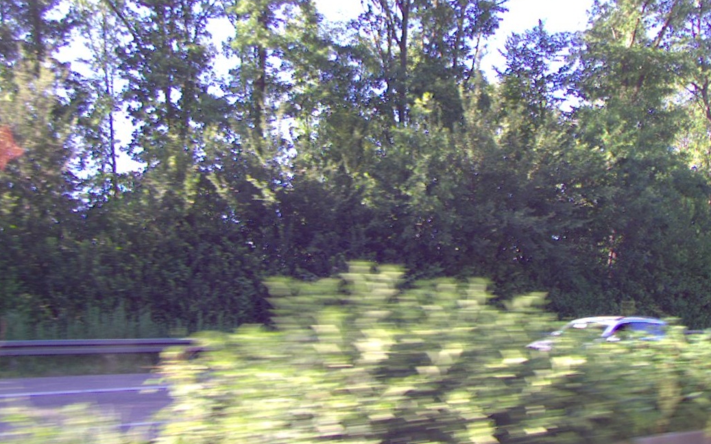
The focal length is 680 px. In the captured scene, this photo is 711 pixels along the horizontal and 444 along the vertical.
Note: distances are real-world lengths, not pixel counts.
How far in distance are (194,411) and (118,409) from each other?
1.14 metres

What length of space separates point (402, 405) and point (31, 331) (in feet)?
47.9

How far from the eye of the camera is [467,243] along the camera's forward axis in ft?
80.4

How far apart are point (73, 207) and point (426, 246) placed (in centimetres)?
1182

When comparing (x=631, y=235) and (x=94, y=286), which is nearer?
(x=94, y=286)

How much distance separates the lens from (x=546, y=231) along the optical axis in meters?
25.6

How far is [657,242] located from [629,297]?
3517mm

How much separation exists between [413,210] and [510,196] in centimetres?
454

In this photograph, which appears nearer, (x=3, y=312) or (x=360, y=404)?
(x=360, y=404)

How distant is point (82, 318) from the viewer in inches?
655

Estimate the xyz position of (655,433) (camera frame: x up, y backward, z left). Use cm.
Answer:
(-113, -369, -167)

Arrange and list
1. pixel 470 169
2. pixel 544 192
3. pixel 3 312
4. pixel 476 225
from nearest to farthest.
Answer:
pixel 3 312, pixel 476 225, pixel 470 169, pixel 544 192

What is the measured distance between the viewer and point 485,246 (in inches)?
966

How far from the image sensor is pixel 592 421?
321 cm

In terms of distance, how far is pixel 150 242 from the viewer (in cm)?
1863

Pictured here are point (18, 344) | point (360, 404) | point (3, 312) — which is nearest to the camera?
point (360, 404)

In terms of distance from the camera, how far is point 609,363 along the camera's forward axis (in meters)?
3.29

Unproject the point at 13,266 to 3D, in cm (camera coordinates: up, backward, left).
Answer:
(-107, -1678, 856)

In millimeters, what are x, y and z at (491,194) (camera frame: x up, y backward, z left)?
(947, -24931, -4985)

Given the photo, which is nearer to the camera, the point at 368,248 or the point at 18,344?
the point at 18,344

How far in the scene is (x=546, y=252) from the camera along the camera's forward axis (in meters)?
26.4

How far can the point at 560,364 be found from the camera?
2.97 m

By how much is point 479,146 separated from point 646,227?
8079 mm
